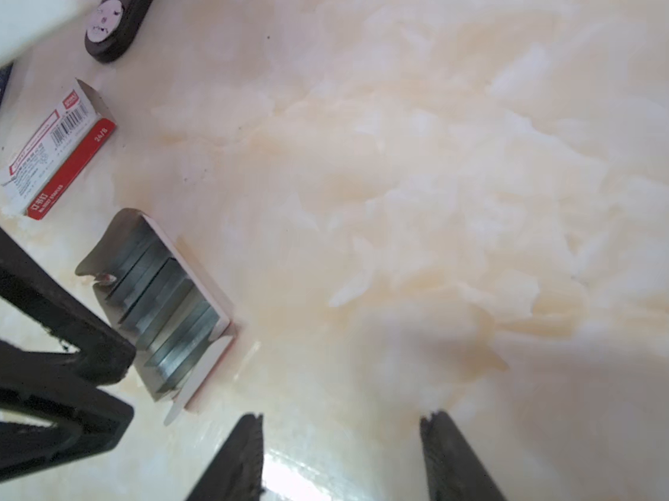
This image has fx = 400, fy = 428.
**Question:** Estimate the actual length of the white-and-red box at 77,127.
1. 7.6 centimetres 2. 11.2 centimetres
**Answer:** 1

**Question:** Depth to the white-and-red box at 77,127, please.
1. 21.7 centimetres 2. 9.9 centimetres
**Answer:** 1

